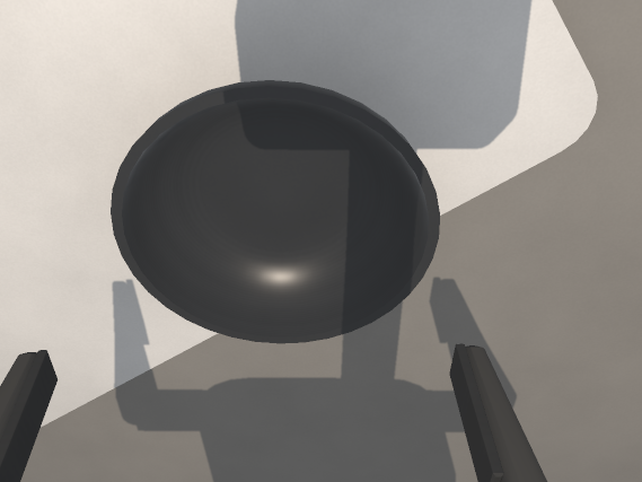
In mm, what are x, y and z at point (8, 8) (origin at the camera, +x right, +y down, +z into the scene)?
(-80, -59, 154)

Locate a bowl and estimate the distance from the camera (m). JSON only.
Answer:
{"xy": [275, 212], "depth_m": 0.192}

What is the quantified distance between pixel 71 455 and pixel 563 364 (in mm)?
224

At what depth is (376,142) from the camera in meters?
0.168

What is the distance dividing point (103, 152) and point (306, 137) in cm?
6.1

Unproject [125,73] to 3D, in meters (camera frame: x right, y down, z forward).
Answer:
(-0.053, -0.045, 0.166)

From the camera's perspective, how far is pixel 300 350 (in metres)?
0.242

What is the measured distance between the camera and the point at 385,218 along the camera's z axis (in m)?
0.187

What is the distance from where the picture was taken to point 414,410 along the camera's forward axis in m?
0.267

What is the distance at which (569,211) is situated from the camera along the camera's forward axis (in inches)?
7.82

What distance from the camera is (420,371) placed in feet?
0.822

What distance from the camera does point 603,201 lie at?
7.72 inches

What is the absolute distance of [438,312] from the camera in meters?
0.228
